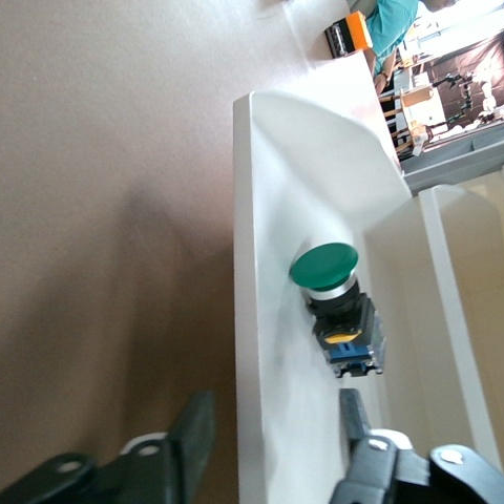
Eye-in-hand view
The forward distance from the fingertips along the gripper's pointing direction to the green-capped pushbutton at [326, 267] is 68 millimetres.
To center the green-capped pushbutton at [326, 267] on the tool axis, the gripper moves 23 millimetres right and 51 millimetres up.
